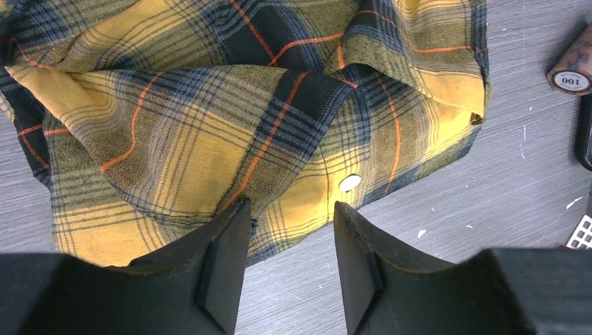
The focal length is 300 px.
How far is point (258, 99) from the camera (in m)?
0.13
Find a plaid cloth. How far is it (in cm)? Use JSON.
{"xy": [188, 105], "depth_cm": 12.7}
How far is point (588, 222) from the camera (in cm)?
39.6
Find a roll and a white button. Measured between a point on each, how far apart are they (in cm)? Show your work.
Roll: pixel (570, 75), depth ≈ 28.1 cm
White button: pixel (352, 181), depth ≈ 15.1 cm
Gap across the image ≈ 25.0 cm
Depth gap = 28.1 − 15.1 = 13.0 cm
Distance = √(gap across the image² + depth gap²) = √(25.0² + 13.0²) = 28.2 cm
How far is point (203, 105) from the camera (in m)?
0.13
